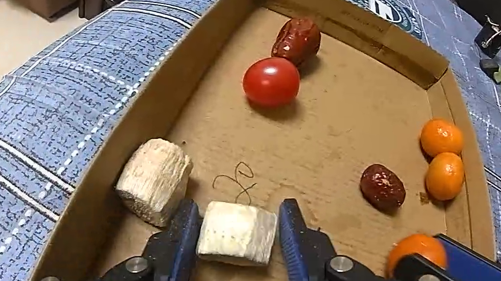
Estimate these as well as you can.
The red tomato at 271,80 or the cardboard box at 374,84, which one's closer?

The red tomato is closer to the camera.

